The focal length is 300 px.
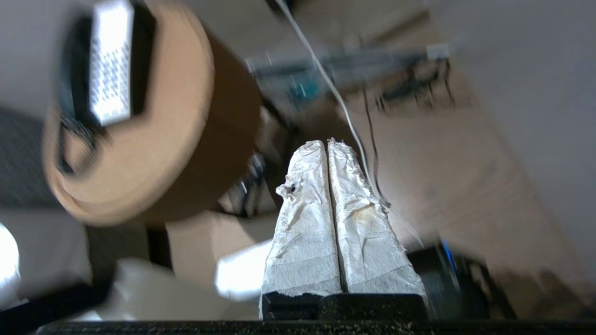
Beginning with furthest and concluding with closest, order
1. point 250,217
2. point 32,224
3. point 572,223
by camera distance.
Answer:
point 250,217
point 32,224
point 572,223

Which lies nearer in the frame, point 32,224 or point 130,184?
point 130,184

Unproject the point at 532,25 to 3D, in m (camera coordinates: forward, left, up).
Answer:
(0.448, -0.355, 0.215)

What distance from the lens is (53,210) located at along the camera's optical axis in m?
0.82

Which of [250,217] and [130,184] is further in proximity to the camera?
[250,217]

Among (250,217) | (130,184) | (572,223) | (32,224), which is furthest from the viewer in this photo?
(250,217)

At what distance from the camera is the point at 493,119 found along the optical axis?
74.7 cm

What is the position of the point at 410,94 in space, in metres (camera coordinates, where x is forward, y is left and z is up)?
(0.875, -0.328, 0.215)

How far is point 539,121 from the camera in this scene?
53.6 centimetres

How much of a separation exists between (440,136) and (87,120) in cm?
81.0

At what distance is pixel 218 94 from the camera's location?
45.4 centimetres

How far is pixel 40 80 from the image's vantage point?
75.4 cm

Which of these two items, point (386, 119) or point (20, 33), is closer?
point (20, 33)

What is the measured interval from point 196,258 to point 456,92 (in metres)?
1.00

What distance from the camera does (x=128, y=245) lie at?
0.98 m

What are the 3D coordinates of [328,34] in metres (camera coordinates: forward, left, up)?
(0.886, -0.088, 0.395)

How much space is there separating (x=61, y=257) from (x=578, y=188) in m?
1.17

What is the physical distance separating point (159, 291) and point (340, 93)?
79.3 centimetres

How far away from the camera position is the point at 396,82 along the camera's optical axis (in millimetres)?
898

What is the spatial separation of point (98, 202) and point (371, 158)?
68.4 centimetres

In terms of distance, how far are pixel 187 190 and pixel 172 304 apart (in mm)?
179

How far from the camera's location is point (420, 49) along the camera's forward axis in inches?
34.64

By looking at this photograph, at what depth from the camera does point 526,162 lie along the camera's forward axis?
0.67 m
